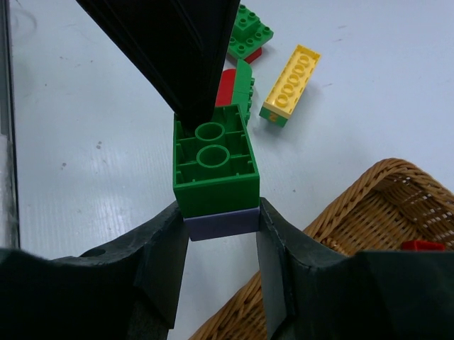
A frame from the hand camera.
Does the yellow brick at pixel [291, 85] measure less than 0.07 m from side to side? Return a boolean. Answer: true
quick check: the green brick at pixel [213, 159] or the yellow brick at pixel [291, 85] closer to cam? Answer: the green brick
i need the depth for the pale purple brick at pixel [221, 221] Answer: 0.119 m
